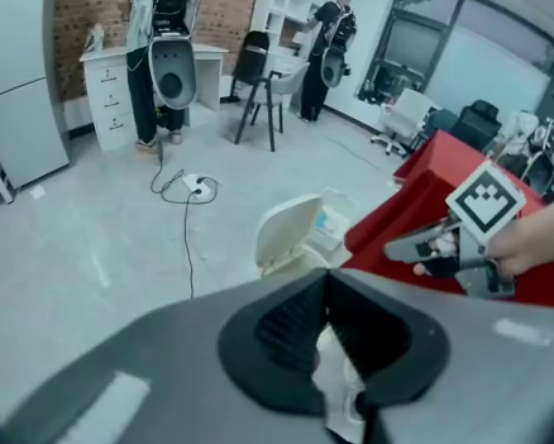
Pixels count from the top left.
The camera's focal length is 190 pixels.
[request] From the camera, how far is the spot at pixel column 333, row 206, in centimeters? Digits only.
[reply] 125
[request] Camera distance of the spot at pixel column 187, row 94, in centimeters? Digits only.
[reply] 105
[request] What is the distance between the camera and the spot at pixel column 387, row 8, in centimeters? Digits only.
[reply] 128
[request] Tell me the distance between the camera and the spot at pixel column 425, row 46. In centimeters, please. Digits only.
[reply] 140
[request] In this picture, how far from the camera is the spot at pixel column 272, row 197, in centimeters? Digits only.
[reply] 129
[request] Give the range difference of the spot at pixel column 485, row 65 relative to the spot at pixel column 445, row 149. In centimeters, please. Digits only.
[reply] 62
